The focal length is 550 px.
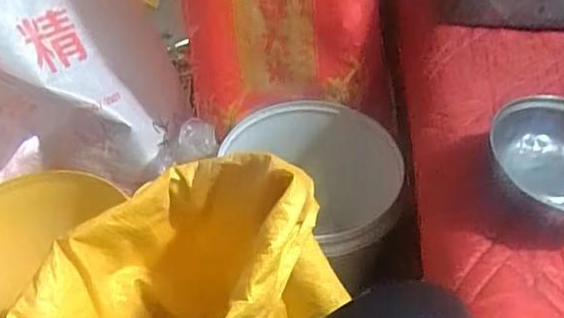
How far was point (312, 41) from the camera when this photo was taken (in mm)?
809

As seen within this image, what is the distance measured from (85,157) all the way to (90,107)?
0.546ft

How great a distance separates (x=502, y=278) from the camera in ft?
1.415

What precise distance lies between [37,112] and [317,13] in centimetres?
51.9

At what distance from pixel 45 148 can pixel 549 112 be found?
915 millimetres

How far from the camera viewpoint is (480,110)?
59.2 cm

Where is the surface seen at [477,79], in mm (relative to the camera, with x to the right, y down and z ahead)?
(222, -90, 623)

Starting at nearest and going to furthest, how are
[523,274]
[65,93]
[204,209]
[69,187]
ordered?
1. [523,274]
2. [204,209]
3. [69,187]
4. [65,93]

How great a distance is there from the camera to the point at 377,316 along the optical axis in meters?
0.373

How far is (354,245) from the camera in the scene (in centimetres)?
72.0

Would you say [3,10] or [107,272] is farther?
[3,10]

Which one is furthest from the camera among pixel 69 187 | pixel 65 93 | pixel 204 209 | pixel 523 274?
pixel 65 93

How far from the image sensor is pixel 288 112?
88.7 centimetres

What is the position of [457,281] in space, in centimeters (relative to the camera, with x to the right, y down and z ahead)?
(14.7, 10.2, 44.7)

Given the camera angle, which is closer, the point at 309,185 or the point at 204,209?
the point at 309,185

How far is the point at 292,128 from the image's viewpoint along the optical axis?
89.7 cm

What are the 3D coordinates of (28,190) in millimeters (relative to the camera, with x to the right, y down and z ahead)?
(-374, 48, 830)

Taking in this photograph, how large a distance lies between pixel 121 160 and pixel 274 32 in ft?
1.182

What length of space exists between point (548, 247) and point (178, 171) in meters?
0.376

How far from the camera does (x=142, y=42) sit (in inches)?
58.43

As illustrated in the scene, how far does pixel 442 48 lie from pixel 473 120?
0.135m

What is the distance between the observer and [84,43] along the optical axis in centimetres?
95.1

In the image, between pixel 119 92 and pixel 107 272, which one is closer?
pixel 107 272
